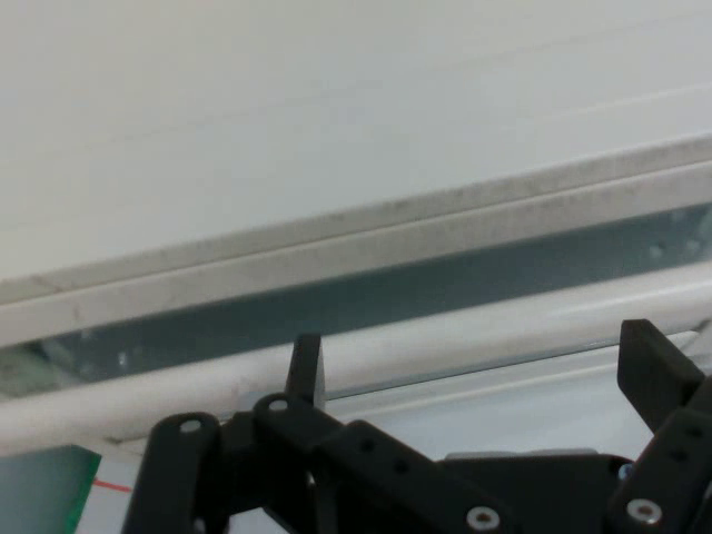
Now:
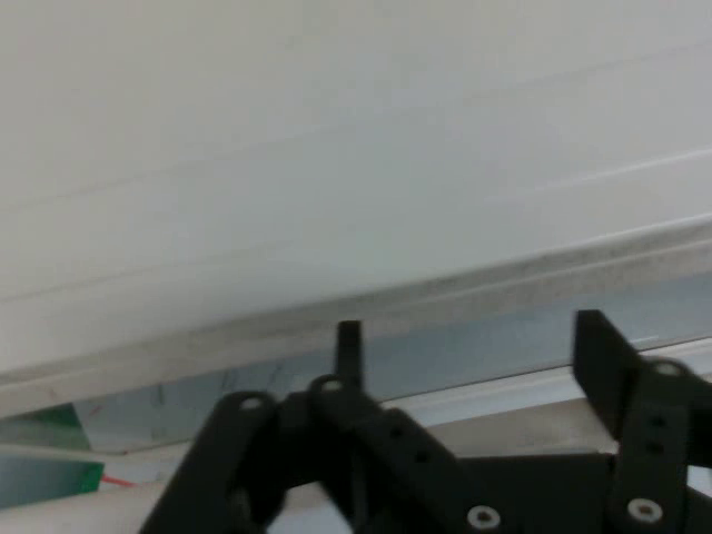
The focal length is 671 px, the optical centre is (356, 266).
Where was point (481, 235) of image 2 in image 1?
[434, 175]
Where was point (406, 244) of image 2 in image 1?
[375, 182]
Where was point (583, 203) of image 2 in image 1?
[513, 151]
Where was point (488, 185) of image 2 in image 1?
[440, 137]
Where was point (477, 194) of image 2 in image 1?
[432, 144]
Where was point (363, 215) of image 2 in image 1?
[342, 159]
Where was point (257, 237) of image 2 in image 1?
[257, 175]
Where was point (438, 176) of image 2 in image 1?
[402, 130]
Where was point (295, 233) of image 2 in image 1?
[288, 172]
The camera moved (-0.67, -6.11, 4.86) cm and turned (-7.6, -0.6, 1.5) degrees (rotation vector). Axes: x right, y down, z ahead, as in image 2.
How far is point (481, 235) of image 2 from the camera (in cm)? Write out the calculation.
Same point in image 1: (434, 175)
Lens distortion: small
Without the rotation = (434, 175) rotated by (7.6, 0.6, -1.5) degrees = (440, 80)
Parallax in y = 80 - 235 = -155 px
Pixels from centre = 80 - 266 = -186 px
Depth = (focal length × move down - pixels from centre × move ahead) / parallax = (671 × (-6.11) - (-186) × 4.86) / (-155) = (-4099.81 - (-903.96)) / (-155) = -3195.85 / (-155) = 20.6 cm
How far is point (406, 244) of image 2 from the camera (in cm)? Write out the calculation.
Same point in image 1: (375, 182)
Lens distortion: small
Without the rotation = (375, 182) rotated by (7.6, 0.6, -1.5) degrees = (379, 89)
Parallax in y = 89 - 244 = -155 px
Pixels from centre = 89 - 266 = -177 px
Depth = (focal length × move down - pixels from centre × move ahead) / parallax = (671 × (-6.11) - (-177) × 4.86) / (-155) = (-4099.81 - (-860.22)) / (-155) = -3239.59 / (-155) = 20.9 cm
